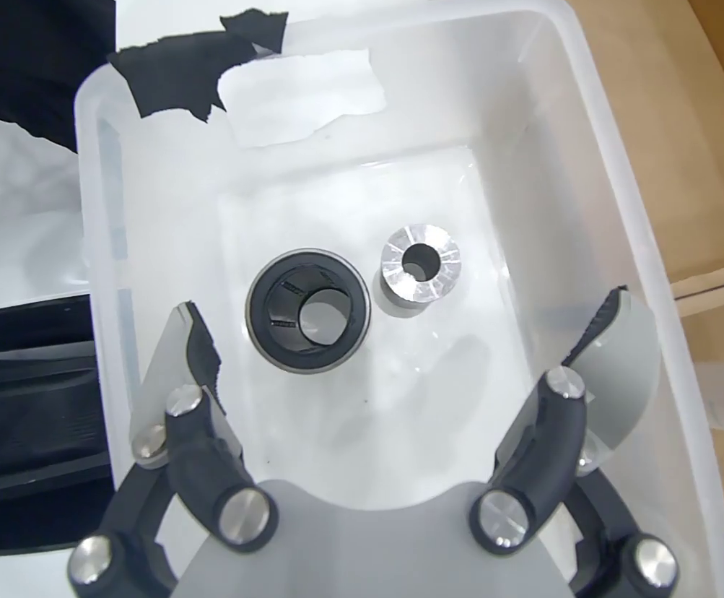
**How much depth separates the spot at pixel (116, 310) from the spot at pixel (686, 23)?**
The spot at pixel (686, 23) sits 3.7 inches further back.

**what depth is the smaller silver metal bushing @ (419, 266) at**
Maybe 6.7 inches.

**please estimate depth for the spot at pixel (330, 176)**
I'd say 8.7 inches.

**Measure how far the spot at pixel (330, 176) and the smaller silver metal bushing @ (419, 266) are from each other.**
Estimated: 3.7 inches.

